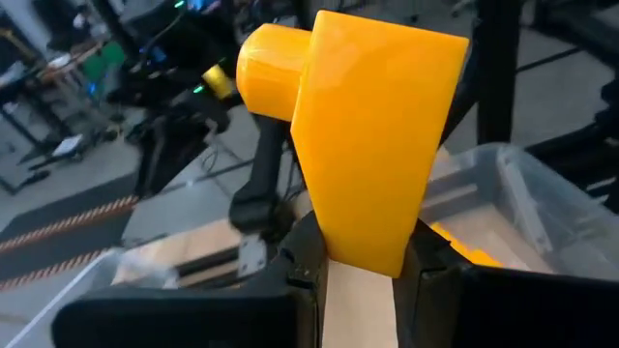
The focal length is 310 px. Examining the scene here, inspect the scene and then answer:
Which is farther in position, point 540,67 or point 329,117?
point 540,67

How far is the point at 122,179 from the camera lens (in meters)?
2.785

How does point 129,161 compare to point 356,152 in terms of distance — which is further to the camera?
point 129,161

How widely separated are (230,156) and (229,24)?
2195mm

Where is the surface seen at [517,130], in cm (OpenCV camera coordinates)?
(116.8, -26.6, 176.2)

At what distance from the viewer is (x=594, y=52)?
0.517 m

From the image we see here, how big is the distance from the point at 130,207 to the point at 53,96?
2.287m

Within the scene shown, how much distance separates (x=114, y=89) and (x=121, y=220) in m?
2.375

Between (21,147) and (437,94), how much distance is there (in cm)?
509.4

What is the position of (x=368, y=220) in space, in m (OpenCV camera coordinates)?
(0.014, 0.011, 0.081)

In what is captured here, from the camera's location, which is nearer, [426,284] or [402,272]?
[426,284]

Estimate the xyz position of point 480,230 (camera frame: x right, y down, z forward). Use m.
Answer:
(0.259, 0.083, 0.480)

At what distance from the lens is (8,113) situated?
10.122 ft

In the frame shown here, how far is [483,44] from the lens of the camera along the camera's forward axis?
36.1cm

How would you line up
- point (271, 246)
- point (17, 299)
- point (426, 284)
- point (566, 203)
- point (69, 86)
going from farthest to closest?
point (69, 86), point (17, 299), point (271, 246), point (566, 203), point (426, 284)

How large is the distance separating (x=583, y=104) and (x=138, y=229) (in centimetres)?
287.7

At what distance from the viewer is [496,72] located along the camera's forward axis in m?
0.377

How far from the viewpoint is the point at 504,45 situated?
35.8 centimetres

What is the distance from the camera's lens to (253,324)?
0.114 ft

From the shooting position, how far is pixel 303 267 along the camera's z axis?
6.6 cm

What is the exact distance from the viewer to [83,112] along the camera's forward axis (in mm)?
3787

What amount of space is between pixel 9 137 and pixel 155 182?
16.255 feet

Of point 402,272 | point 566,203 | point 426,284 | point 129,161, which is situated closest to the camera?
point 426,284
